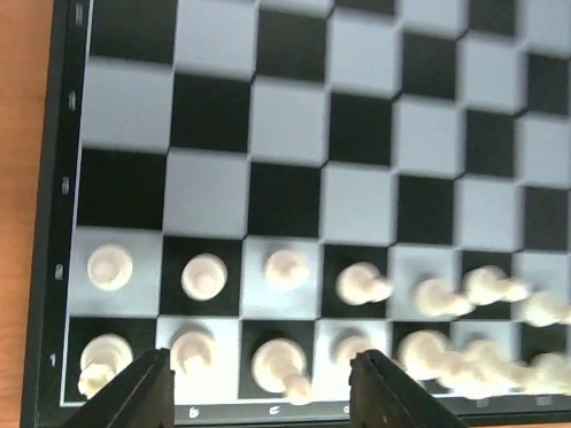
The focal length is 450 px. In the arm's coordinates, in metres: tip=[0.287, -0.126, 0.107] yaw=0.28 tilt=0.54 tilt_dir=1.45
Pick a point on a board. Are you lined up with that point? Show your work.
Board: at (344, 103)
Where the gripper would land: (216, 318)
Offset right in the picture ≈ 0.053 m
Offset up in the picture ≈ 0.087 m
Picture right, in the arm's axes = (cos(yaw), sin(yaw)) = (cos(0.28), sin(0.28)) = (0.961, 0.276)
Picture up, in the arm's axes = (-sin(yaw), cos(yaw)) = (-0.276, 0.961)
Move = offset right * picture right + offset up * picture up = 0.053 * (0.961, 0.276) + 0.087 * (-0.276, 0.961) = (0.027, 0.098) m
Target = tip + move = (0.287, -0.126) + (0.027, 0.098) = (0.314, -0.028) m
Length of the move = sqrt(0.027^2 + 0.098^2) = 0.102 m
Lined up (within 0.02 m)? 0.102 >= 0.02, so no
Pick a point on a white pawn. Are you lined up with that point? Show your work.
White pawn: at (361, 285)
Where the gripper would land: (216, 318)
Offset right in the picture ≈ 0.056 m
Offset up in the picture ≈ 0.012 m
Picture right, in the arm's axes = (cos(yaw), sin(yaw)) = (cos(0.28), sin(0.28)) = (0.961, 0.276)
Picture up, in the arm's axes = (-sin(yaw), cos(yaw)) = (-0.276, 0.961)
Move = offset right * picture right + offset up * picture up = 0.056 * (0.961, 0.276) + 0.012 * (-0.276, 0.961) = (0.051, 0.027) m
Target = tip + move = (0.287, -0.126) + (0.051, 0.027) = (0.338, -0.099) m
Length of the move = sqrt(0.051^2 + 0.027^2) = 0.058 m
Lined up (within 0.02 m)? 0.058 >= 0.02, so no
